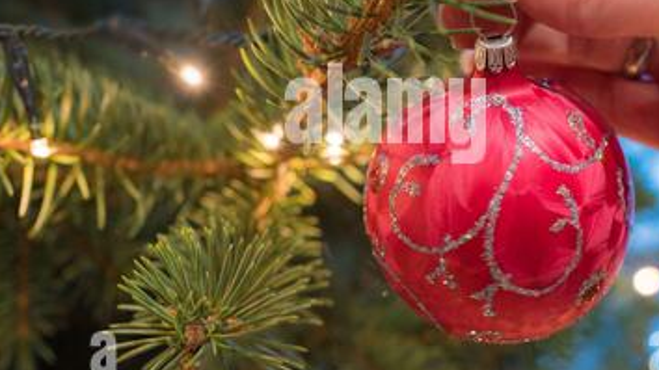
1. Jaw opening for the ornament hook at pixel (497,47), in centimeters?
The ornament hook at pixel (497,47) is approximately 1.0 centimeters in width.
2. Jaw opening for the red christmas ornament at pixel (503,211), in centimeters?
The red christmas ornament at pixel (503,211) is approximately 6.0 centimeters in width.
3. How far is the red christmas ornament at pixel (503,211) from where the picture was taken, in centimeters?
The distance between the lens and the red christmas ornament at pixel (503,211) is 28.5 centimeters.
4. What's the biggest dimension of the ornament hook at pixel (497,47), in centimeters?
Along its longest axis, the ornament hook at pixel (497,47) measures 1.7 centimeters.
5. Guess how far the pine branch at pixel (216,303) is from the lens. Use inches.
In this image, the depth of the pine branch at pixel (216,303) is roughly 11.6 inches.
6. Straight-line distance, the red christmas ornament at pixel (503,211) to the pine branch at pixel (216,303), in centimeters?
The red christmas ornament at pixel (503,211) and the pine branch at pixel (216,303) are 6.9 centimeters apart.
